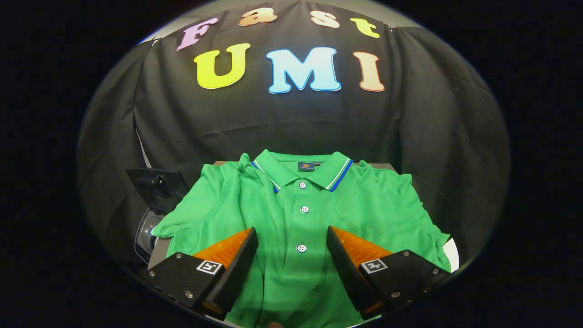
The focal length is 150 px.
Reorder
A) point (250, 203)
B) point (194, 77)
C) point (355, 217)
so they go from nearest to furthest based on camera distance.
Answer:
point (355, 217), point (250, 203), point (194, 77)

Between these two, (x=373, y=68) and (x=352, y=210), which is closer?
(x=352, y=210)

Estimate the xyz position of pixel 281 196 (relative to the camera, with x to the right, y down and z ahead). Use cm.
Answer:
(-1.9, 4.0, 19.8)

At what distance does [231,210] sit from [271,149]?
0.623 m

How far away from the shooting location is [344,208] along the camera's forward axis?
181 mm

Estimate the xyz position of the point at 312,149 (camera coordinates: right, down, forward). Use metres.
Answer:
(0.091, -0.124, 0.777)

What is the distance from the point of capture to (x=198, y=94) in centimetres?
56.3

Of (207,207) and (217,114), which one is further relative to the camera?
(217,114)

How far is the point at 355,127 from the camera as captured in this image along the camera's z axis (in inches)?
28.21

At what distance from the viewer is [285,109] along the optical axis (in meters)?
0.669

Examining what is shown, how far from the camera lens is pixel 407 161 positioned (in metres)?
0.684

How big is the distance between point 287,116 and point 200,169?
602 mm

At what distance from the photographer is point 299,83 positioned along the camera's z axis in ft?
1.970

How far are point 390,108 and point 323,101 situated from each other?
402mm

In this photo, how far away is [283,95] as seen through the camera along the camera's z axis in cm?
63.4

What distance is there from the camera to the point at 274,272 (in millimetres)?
112

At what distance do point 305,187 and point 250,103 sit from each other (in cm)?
64.1
